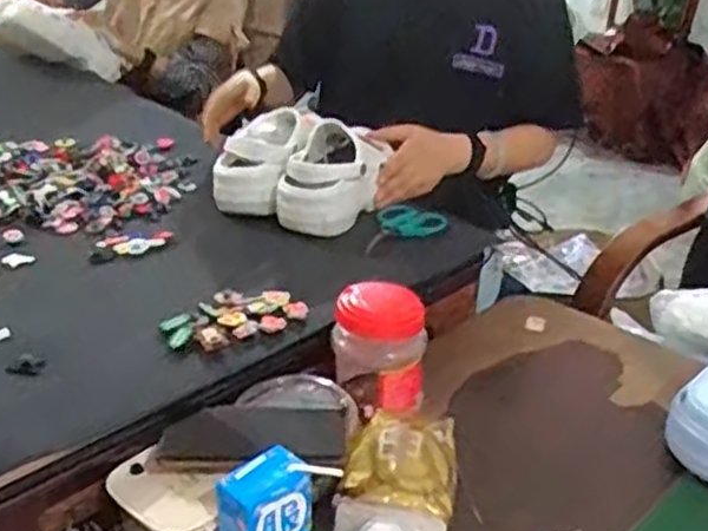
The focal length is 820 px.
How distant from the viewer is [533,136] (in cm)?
124.9

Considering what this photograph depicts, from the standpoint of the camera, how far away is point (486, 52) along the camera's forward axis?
48.98 inches

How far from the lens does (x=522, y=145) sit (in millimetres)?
1236

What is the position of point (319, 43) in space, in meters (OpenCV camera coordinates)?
(-0.061, -0.392, 1.447)

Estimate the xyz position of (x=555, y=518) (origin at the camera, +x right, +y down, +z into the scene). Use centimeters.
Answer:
(17.9, 22.6, 73.0)

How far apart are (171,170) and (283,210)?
25.7 cm

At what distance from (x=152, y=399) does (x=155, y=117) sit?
0.74 m

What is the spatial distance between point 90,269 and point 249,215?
21.9 cm

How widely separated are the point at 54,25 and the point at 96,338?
108.7cm

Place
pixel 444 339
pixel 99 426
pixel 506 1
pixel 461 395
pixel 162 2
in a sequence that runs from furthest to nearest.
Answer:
pixel 162 2
pixel 506 1
pixel 444 339
pixel 461 395
pixel 99 426

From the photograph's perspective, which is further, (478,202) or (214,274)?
(478,202)

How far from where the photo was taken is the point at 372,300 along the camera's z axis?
83.2 cm

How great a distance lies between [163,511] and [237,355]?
0.569 feet

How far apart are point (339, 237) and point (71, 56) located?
94.1cm

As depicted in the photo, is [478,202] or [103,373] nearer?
[103,373]

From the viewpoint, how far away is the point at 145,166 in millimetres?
1189

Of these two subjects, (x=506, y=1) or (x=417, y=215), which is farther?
(x=506, y=1)

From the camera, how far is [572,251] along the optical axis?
5.869 feet

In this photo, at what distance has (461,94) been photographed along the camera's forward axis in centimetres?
147.8

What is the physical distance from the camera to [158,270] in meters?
0.91

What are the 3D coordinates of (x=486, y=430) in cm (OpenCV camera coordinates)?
(13.5, 16.8, 83.3)

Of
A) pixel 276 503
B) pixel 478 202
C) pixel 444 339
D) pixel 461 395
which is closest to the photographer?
pixel 276 503

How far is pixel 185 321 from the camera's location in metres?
0.82
